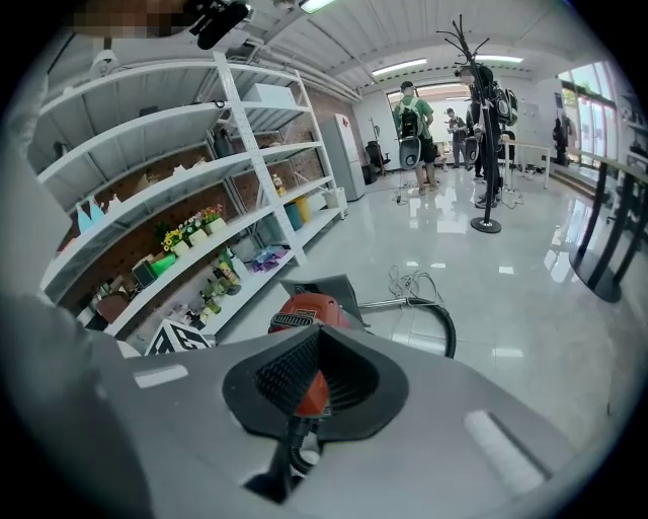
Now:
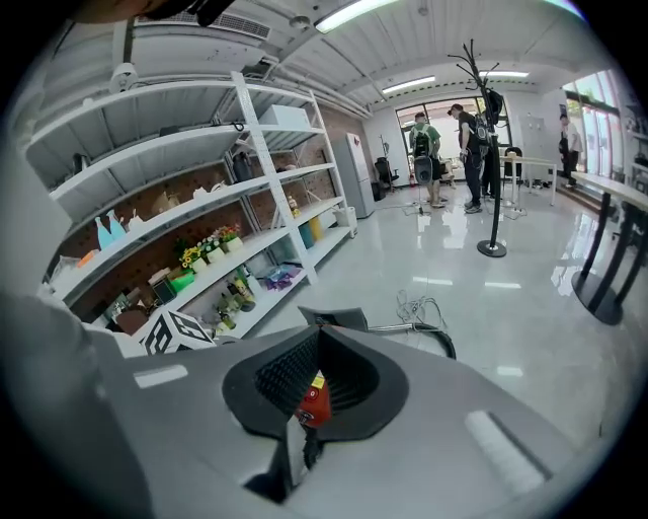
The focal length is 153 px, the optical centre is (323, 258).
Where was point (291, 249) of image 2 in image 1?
[278, 231]
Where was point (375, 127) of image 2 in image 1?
[365, 110]
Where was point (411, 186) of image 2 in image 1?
[403, 170]
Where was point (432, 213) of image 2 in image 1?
[425, 195]
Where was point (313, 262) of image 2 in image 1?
[301, 242]
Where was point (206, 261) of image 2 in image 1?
[188, 243]
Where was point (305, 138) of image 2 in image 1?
[291, 117]
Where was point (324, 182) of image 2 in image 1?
[313, 165]
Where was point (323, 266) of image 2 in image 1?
[312, 247]
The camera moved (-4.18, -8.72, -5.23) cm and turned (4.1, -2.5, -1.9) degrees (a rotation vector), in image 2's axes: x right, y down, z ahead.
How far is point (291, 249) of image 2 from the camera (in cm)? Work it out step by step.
Match in image 1: (278, 231)
Lens distortion: small
Without the rotation = (278, 231) rotated by (-4.1, 2.5, 1.9) degrees = (286, 241)
Shift in y = 241 - 249 = -8 px, too small to triangulate
Depth ≈ 158.9 cm
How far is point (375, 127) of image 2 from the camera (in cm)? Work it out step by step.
Match in image 1: (365, 110)
Lens distortion: too large to triangulate
Depth ≈ 375.4 cm
